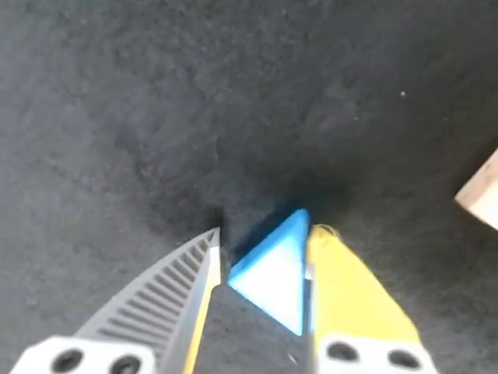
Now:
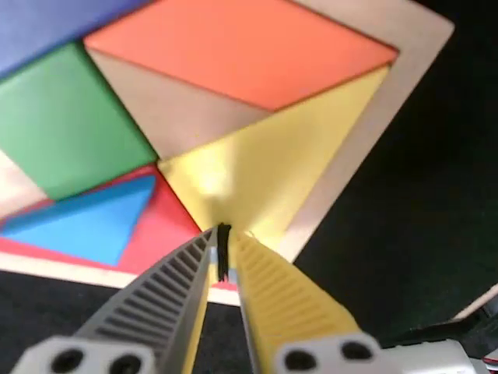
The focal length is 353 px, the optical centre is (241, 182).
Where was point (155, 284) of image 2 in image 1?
on the gripper
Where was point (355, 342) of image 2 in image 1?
on the gripper
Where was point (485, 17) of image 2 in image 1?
out of view
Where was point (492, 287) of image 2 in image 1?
out of view
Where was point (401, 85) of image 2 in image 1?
out of view
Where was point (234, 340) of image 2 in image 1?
out of view
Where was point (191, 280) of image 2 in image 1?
on the gripper
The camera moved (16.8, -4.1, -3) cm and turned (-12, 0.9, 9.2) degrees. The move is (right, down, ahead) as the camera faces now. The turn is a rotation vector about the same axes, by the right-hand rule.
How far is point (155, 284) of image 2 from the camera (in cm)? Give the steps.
Match in image 1: it moves with the camera, so can't triangulate
Estimated depth ≈ 9.6 cm
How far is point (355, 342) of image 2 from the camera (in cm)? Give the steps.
Match in image 1: it moves with the camera, so can't triangulate
Estimated depth ≈ 7.4 cm
